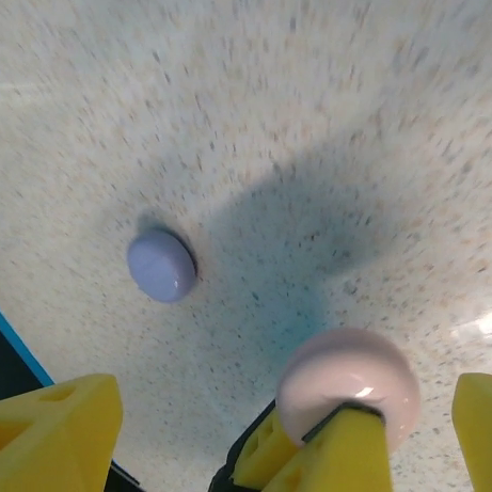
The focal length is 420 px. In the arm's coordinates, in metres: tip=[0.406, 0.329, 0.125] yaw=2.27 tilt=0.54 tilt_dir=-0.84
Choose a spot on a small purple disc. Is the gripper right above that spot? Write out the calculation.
Small purple disc: pixel (161, 263)
Spot straight below the gripper: (419, 216)
Error right in the image ~ -0.142 m
Error up in the image ~ -0.053 m
Image right, in the arm's axes = (cos(yaw), sin(yaw)) = (cos(2.27), sin(2.27)) = (-0.644, 0.765)
Image up, in the arm's axes = (-sin(yaw), cos(yaw)) = (-0.765, -0.644)
Move = error right * image right + error up * image up = -0.142 * (-0.644, 0.765) + (-0.053) * (-0.765, -0.644) = (0.132, -0.074) m
Goal = tip + move = (0.406, 0.329) + (0.132, -0.074) = (0.538, 0.255) m
Distance to move = sqrt(0.132**2 + (-0.074)**2) = 0.151 m
Lined up (within 0.02 m)? 0.151 >= 0.02, so no
